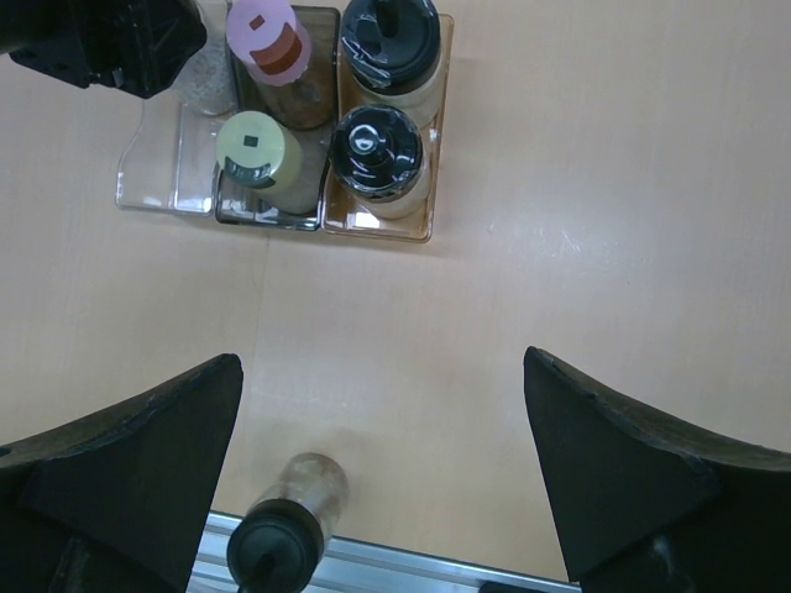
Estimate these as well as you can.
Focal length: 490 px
1. The rack at (161, 173) or the lone jar at (283, 531): which one is nearer the fingertips?
The lone jar.
